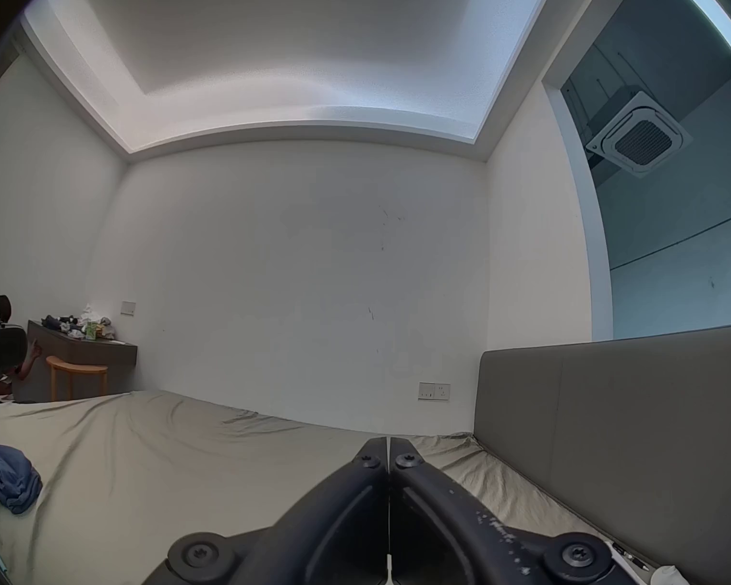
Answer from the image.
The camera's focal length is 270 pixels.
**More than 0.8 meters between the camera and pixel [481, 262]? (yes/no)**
yes

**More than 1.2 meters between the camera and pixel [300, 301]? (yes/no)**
yes

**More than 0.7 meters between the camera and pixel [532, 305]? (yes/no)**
yes

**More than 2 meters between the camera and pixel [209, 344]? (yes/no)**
no

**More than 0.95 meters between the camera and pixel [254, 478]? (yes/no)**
no

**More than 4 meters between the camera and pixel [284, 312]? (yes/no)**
no

